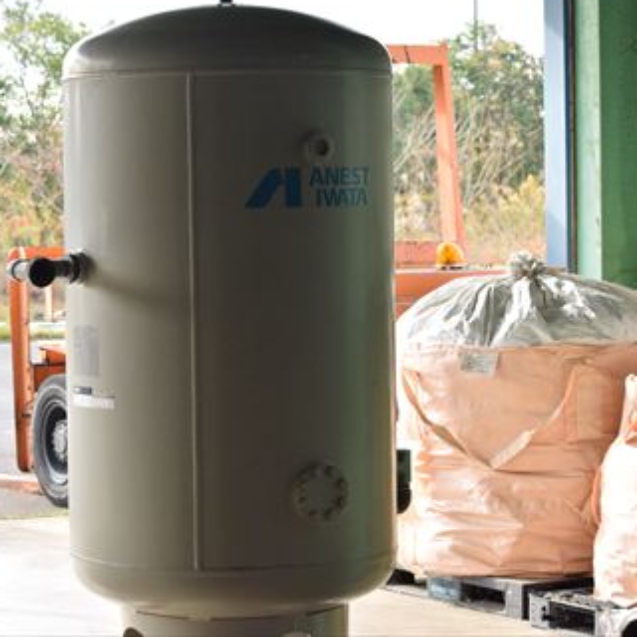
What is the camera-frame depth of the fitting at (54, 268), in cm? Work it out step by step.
Opposite edges: (8, 275), (92, 266)
Actual span parallel to the image plane ≈ 25.0 cm
Span in the image = √((92 - 8)² + (275 - 266)²) = 84 px
Focal length ≈ 2270 px
Distance from the camera = focal length × actual span / span in the image = 2270 × 25.0 / 84 = 675.6 cm
